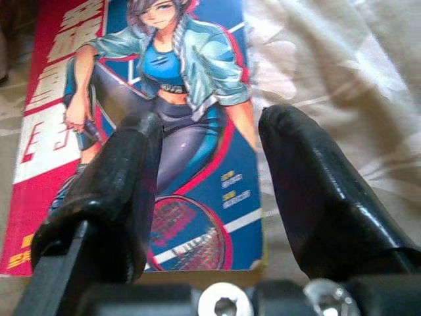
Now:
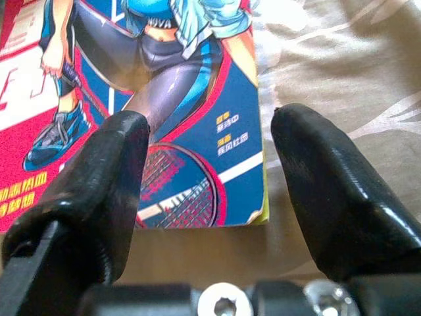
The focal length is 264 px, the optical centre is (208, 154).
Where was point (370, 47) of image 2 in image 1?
[346, 117]
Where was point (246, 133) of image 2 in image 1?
[248, 191]
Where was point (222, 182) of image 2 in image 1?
[228, 231]
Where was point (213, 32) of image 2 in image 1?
[218, 100]
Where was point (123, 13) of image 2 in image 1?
[139, 77]
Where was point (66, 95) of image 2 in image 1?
[87, 148]
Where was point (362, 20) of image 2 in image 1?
[340, 95]
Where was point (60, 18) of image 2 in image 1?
[82, 78]
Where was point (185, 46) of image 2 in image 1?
[194, 110]
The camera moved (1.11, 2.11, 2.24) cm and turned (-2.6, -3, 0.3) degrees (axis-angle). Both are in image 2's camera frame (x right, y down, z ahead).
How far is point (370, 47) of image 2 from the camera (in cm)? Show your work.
In image 1: (346, 117)
Lens distortion: small
Corrected for the turn = (346, 117) rotated by (2.6, 3, -0.3) degrees = (365, 103)
Disparity in y = 103 - 47 = 56 px
Pixels from centre = 103 - 154 = -51 px
Depth = (focal length * move down - pixels from centre * move ahead) / disparity = (264 * 2.11 - (-51) * 2.24) / 56 = (557.04 - (-114.24)) / 56 = 671.28 / 56 = 12.0 cm
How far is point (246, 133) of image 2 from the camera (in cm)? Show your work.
In image 1: (248, 191)
Lens distortion: small
Corrected for the turn = (248, 191) rotated by (2.6, 3, -0.3) degrees = (262, 179)
Disparity in y = 179 - 133 = 46 px
Pixels from centre = 179 - 154 = 25 px
Depth = (focal length * move down - pixels from centre * move ahead) / disparity = (264 * 2.11 - 25 * 2.24) / 46 = (557.04 - 56) / 46 = 501.04 / 46 = 10.9 cm
